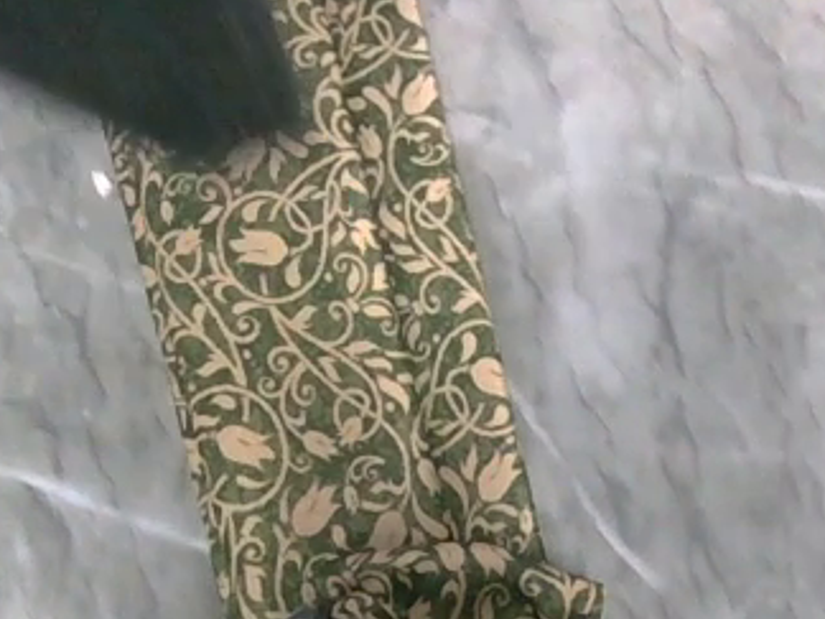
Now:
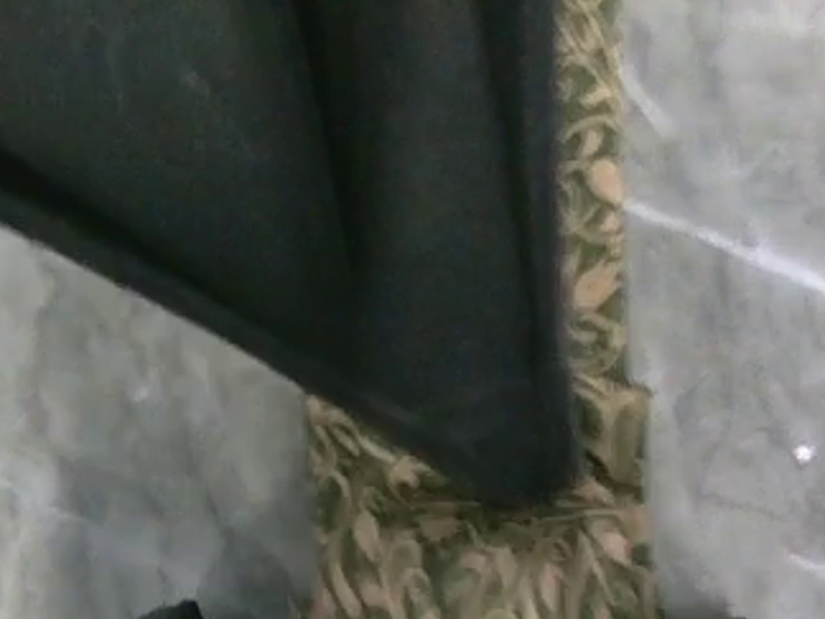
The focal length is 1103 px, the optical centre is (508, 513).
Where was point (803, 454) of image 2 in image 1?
out of view
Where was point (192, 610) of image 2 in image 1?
moved
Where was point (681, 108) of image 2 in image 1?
[668, 557]
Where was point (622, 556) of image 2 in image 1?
moved
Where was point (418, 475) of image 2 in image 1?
moved
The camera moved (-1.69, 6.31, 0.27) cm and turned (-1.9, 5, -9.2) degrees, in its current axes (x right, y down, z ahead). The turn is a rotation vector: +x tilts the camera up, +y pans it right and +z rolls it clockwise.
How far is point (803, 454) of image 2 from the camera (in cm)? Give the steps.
Same point in image 1: out of view, so can't triangulate
Estimated depth ≈ 15.7 cm
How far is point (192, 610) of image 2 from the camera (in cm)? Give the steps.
Same point in image 1: it moved, so can't triangulate
Estimated depth ≈ 14.4 cm
